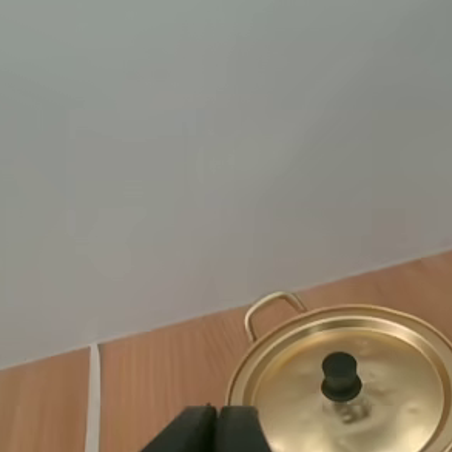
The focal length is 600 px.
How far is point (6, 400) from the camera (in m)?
0.566
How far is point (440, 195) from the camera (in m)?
0.576
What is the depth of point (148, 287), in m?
0.575
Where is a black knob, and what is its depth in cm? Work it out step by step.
Position in the image: (340, 386)
Opposite edges: (341, 352), (341, 401)
Apparent span = 401 - 352 = 49 px
Real span: about 3.3 cm
Distance from the camera = focal length * real span / apparent span = 600 * 3.3 / 49 = 40.4 cm
